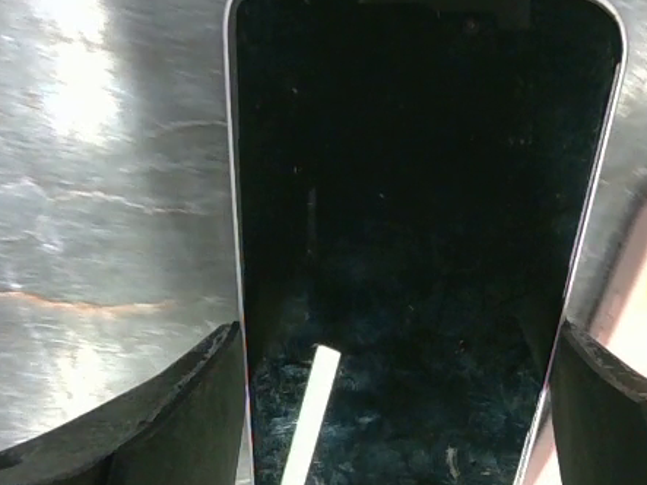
the surface at (500, 268) to the surface at (497, 354) dist (centimeters): 2.1
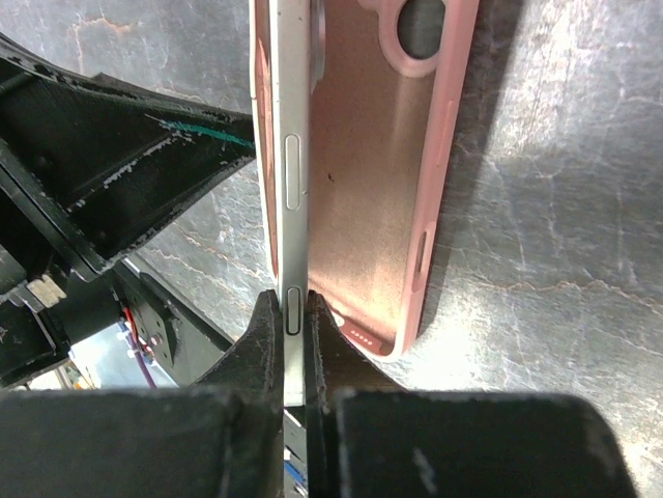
the surface at (420, 37) to the surface at (460, 245) dist (centimeters): 6.3
